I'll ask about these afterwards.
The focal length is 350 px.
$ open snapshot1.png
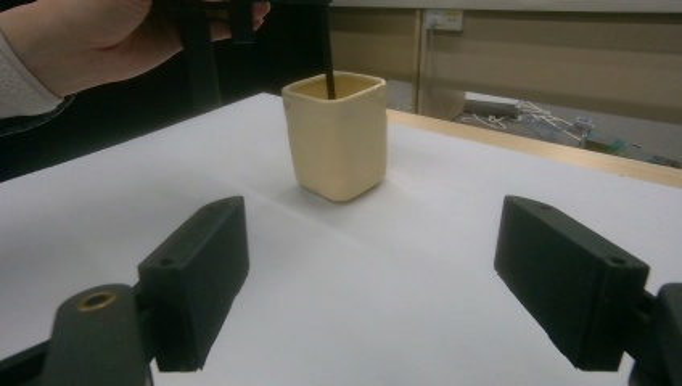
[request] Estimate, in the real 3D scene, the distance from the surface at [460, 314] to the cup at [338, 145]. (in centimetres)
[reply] 17.1 cm.
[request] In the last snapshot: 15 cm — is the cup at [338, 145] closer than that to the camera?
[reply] No.
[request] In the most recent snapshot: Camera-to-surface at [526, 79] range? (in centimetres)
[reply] 148.8 cm.
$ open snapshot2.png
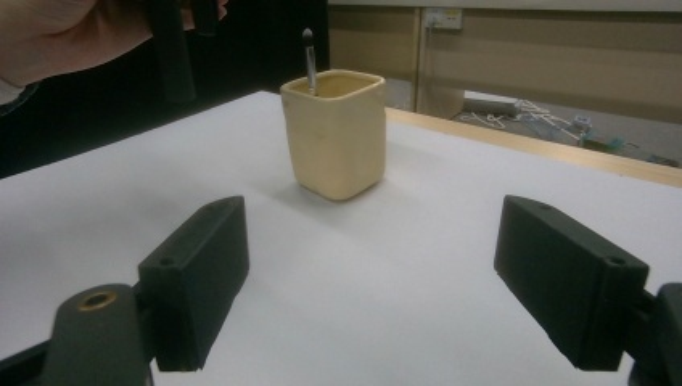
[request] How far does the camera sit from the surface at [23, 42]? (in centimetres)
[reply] 24.7 cm.
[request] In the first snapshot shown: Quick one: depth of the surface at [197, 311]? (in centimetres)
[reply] 6.9 cm.
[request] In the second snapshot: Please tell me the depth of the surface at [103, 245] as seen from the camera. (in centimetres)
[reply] 32.2 cm.
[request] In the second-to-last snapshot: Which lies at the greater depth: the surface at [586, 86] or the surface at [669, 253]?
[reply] The surface at [586, 86].
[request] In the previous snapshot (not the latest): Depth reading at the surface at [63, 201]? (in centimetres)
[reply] 39.5 cm.
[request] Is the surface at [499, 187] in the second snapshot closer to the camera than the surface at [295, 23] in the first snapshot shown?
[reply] Yes.
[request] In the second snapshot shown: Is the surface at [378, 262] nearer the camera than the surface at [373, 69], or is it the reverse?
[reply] The surface at [378, 262].
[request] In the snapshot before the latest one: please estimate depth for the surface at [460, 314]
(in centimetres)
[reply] 23.9 cm.
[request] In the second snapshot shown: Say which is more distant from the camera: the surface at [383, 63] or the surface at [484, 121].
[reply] The surface at [484, 121].
